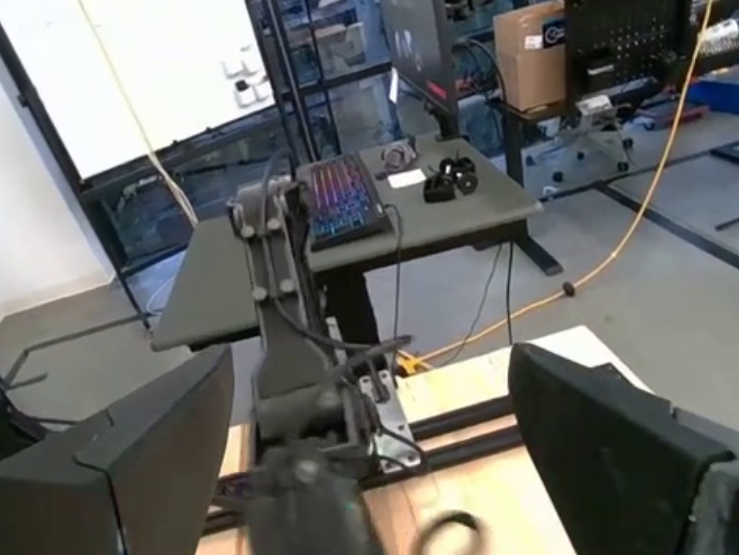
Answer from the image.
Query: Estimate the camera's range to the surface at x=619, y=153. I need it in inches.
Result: 136.1 in
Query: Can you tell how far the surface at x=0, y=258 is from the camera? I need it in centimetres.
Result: 304.0 cm
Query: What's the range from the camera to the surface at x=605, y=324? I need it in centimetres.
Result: 215.3 cm
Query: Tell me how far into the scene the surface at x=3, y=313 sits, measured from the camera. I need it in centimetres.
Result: 316.3 cm
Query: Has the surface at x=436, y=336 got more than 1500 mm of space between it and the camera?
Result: yes
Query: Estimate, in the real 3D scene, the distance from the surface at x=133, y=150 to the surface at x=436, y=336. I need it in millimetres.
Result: 1940 mm
